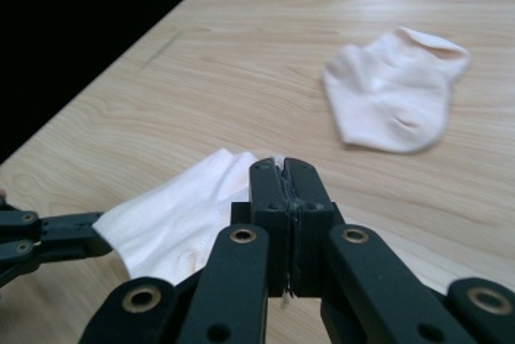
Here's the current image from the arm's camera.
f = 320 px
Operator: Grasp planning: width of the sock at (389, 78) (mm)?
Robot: Best guess: 95mm.
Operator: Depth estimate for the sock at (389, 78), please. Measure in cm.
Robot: It's 23.0cm away.
